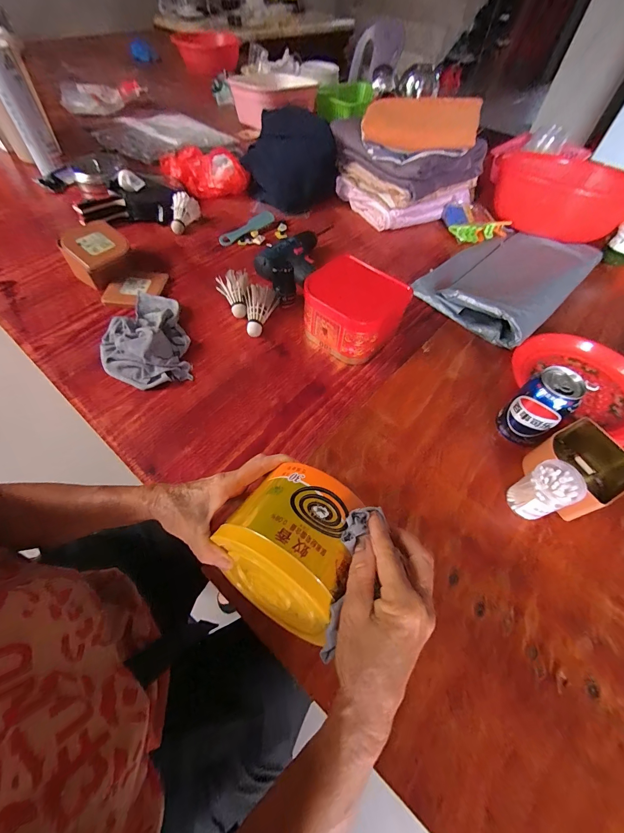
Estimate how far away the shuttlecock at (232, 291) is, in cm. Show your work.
Edges: (237, 270), (237, 319)
Actual span ≈ 8.9 cm
Apparent span = 319 - 270 = 49 px
Focal length ≈ 330 px
Depth = focal length * actual span / apparent span = 330 * 8.9 / 49 = 59.9 cm
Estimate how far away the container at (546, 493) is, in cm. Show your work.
Edges: (507, 505), (580, 473)
Actual span ≈ 9.9 cm
Apparent span = sqrt((580 - 507)^2 + (505 - 473)^2) = 80 px
Depth = focal length * actual span / apparent span = 330 * 9.9 / 80 = 40.8 cm
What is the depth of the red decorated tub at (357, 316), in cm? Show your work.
Edges: (304, 283), (395, 330)
Actual span ≈ 17.7 cm
Apparent span = sqrt((395 - 304)^2 + (330 - 283)^2) = 102 px
Depth = focal length * actual span / apparent span = 330 * 17.7 / 102 = 57.3 cm
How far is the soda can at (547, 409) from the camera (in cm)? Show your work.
Edges: (507, 439), (575, 371)
Actual span ≈ 13.3 cm
Apparent span = sqrt((575 - 507)^2 + (439 - 371)^2) = 96 px
Depth = focal length * actual span / apparent span = 330 * 13.3 / 96 = 45.7 cm
